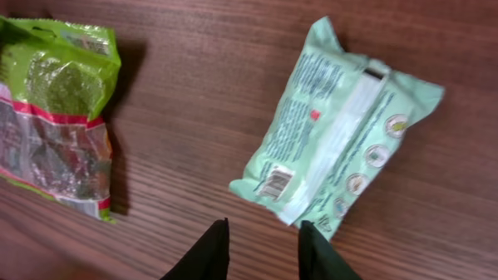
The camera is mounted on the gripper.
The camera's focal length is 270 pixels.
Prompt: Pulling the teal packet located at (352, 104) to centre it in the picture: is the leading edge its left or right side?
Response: left

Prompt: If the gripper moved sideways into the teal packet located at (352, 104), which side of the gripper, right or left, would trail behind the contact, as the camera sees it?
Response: left

